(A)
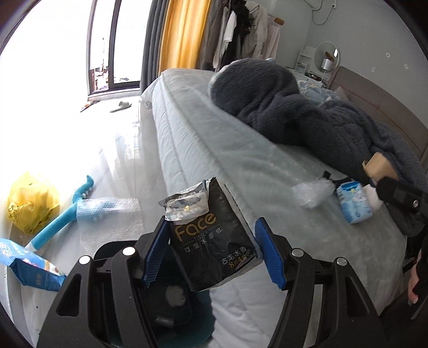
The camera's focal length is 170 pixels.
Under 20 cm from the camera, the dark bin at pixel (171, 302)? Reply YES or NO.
NO
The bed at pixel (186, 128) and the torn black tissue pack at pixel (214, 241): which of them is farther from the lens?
the bed
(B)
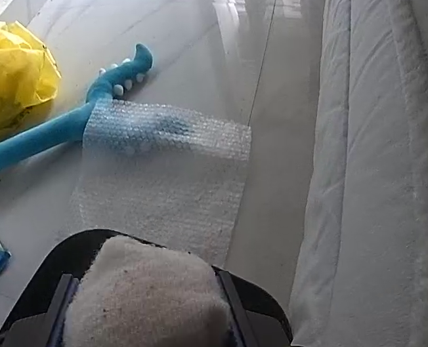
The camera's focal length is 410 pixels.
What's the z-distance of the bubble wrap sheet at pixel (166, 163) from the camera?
69.3 cm
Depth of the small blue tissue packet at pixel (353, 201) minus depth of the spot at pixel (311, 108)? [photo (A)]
-7.5 cm
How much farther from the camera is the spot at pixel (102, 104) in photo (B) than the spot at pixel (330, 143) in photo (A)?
43.2 cm
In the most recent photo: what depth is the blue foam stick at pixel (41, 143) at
71.5 cm
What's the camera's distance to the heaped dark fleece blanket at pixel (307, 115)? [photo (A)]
28.2 cm
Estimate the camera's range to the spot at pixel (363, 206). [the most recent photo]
18.8 cm
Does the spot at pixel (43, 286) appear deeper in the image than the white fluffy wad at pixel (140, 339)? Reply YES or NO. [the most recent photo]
YES
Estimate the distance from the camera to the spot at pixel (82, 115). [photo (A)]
120.4 cm
